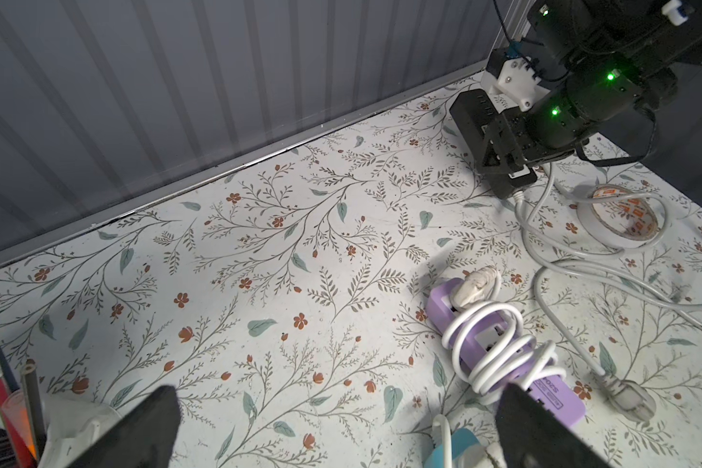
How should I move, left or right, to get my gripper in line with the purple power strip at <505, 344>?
Looks like right.
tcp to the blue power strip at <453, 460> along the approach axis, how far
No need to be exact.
Something like 10 cm.
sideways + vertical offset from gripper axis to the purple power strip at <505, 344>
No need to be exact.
Move 15 cm right and 14 cm down.
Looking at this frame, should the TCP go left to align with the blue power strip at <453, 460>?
nope
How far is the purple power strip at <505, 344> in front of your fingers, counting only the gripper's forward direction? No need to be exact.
15 cm in the pointing direction.
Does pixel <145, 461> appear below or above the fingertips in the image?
Pixel <145, 461> appears below the fingertips in the image.
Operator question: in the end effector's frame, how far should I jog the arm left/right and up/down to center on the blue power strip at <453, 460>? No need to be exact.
Move 10 cm right and 21 cm down.
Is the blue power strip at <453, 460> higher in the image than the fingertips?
Nope.
